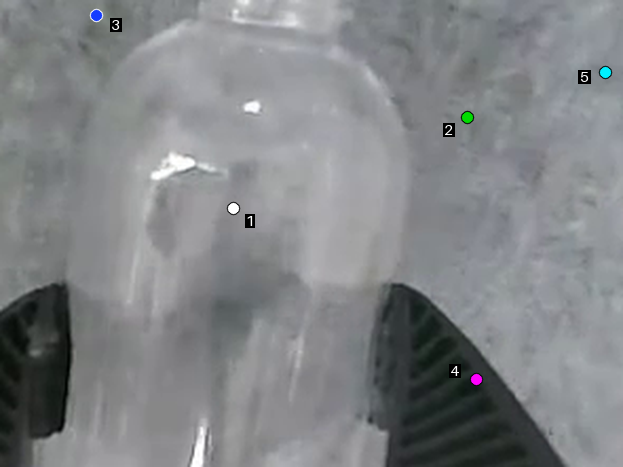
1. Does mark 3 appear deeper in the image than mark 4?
Yes
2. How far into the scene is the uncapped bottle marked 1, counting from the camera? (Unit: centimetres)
12.9
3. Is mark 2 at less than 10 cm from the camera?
No
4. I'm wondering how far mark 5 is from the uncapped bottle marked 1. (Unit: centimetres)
7.6
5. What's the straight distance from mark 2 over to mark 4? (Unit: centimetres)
5.8
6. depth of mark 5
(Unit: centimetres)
16.8
